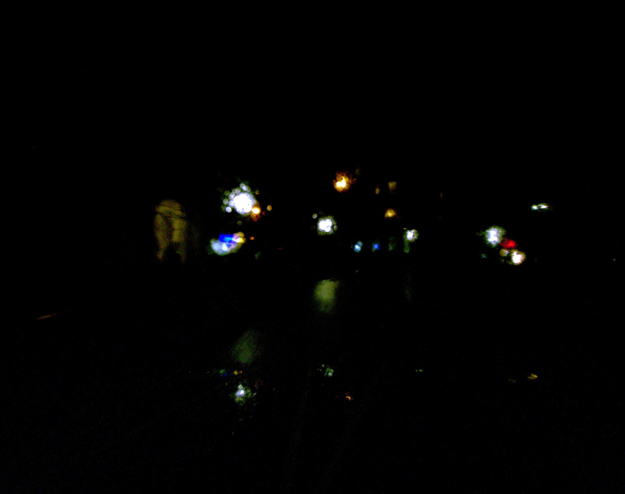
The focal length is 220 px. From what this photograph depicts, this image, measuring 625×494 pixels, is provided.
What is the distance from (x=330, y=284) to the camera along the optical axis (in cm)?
1025

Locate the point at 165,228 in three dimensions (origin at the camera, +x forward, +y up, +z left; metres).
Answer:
(14.27, 1.36, 9.64)

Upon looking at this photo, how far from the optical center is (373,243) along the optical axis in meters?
29.2

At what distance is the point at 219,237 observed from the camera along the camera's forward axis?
932 inches

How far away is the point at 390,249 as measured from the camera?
120 ft

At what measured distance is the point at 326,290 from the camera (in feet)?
29.4

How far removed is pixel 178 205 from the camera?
9.45 meters

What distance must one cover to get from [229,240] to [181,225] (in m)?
16.0

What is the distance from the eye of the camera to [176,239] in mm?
11985

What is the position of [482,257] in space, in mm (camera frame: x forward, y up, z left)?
(36379, -1243, -27918)

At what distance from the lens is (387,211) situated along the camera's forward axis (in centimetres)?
3043

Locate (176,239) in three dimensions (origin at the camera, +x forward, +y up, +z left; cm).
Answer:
(1197, 52, 750)

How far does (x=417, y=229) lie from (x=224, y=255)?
1042 inches

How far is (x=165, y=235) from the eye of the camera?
14.3 m
